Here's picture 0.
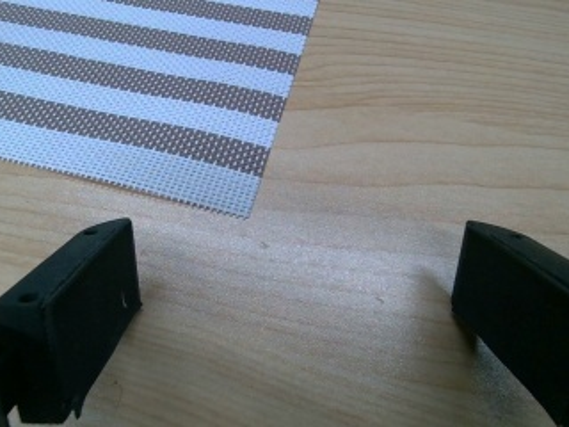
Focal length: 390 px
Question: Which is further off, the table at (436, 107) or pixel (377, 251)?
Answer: The table at (436, 107) is further away.

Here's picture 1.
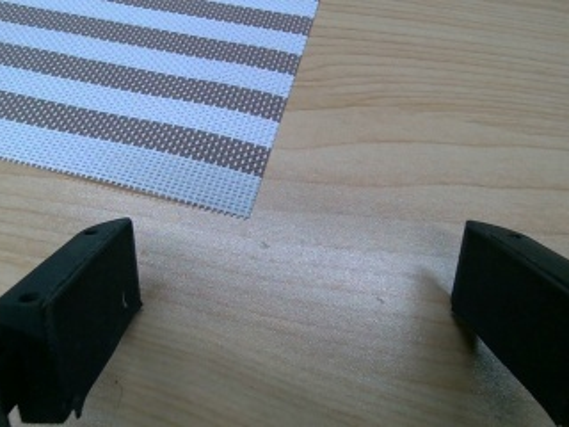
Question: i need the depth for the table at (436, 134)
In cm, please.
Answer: Around 13 centimeters.

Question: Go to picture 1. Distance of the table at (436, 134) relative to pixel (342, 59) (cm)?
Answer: Roughly 4 centimeters.

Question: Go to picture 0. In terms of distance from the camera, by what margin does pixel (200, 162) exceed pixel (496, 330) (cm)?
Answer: It's 4 centimeters farther away.

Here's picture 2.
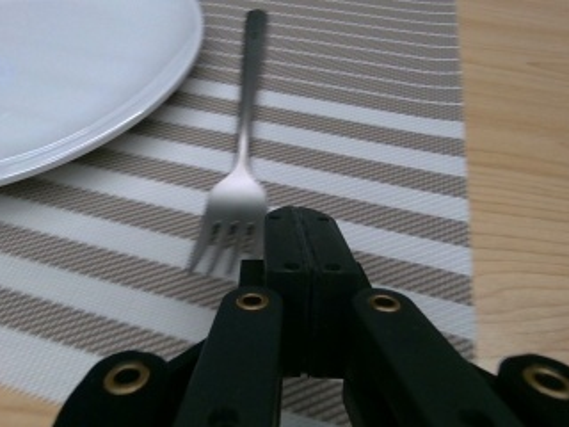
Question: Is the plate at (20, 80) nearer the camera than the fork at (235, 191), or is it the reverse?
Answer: The fork sits closer.

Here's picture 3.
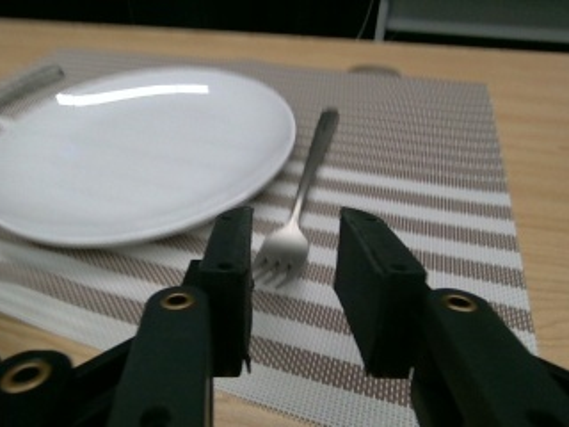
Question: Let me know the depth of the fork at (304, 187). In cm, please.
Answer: That's 23 centimeters.

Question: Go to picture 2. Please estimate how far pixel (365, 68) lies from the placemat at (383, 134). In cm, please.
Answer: Looks like 5 centimeters.

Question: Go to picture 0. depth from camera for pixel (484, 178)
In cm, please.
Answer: 12 centimeters.

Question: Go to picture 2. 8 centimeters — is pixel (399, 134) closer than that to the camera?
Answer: no

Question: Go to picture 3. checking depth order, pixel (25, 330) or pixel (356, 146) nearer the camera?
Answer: It's pixel (25, 330).

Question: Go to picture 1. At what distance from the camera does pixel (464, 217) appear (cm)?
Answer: Somewhere near 12 centimeters.

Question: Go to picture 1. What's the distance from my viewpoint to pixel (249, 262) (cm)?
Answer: The camera is 10 centimeters from pixel (249, 262).

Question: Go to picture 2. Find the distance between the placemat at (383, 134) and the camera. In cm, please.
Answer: That's 17 centimeters.

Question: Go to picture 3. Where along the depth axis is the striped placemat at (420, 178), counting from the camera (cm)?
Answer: Looks like 24 centimeters.

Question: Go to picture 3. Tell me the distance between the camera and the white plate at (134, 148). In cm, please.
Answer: 26 centimeters or so.

